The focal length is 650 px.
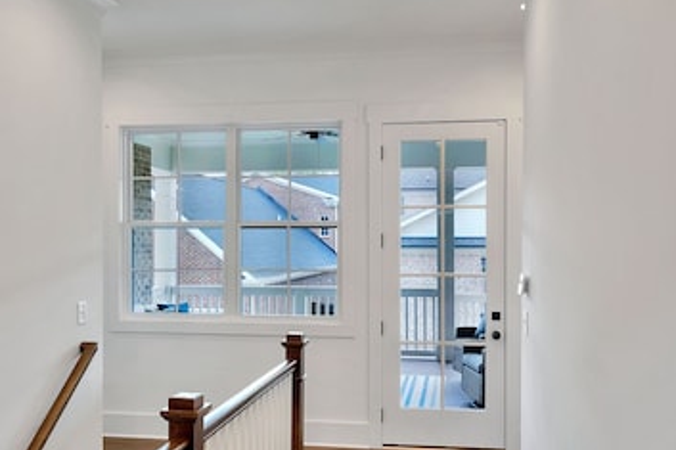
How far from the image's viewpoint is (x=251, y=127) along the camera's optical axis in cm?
484

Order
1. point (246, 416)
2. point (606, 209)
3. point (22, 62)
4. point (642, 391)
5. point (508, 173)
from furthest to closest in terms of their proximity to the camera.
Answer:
point (508, 173)
point (22, 62)
point (246, 416)
point (606, 209)
point (642, 391)

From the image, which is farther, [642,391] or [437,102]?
[437,102]

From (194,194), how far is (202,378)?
1376 millimetres

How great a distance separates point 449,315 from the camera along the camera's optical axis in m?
4.50

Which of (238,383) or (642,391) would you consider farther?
(238,383)

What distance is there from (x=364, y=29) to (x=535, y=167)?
1819 millimetres

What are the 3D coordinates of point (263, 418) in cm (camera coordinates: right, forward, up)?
(-31, 273, -82)

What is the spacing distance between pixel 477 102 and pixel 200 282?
2.43 meters

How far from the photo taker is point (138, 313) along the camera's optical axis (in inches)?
196

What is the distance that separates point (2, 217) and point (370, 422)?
2747mm

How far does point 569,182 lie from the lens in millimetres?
2114

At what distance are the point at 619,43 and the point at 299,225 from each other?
348 cm

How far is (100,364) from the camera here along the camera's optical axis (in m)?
3.70

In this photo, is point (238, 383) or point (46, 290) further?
point (238, 383)

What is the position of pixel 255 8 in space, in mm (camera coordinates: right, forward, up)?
(-488, 3934, 1287)

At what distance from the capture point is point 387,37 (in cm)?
444

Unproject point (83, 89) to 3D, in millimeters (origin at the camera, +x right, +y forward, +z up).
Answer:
(-1405, 3651, 748)

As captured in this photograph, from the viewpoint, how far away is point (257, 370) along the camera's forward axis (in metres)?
4.68

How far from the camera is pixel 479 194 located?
448 centimetres

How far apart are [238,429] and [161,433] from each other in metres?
2.65

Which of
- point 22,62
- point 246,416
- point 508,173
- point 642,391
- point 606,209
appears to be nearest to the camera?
point 642,391

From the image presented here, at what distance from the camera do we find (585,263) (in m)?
1.82
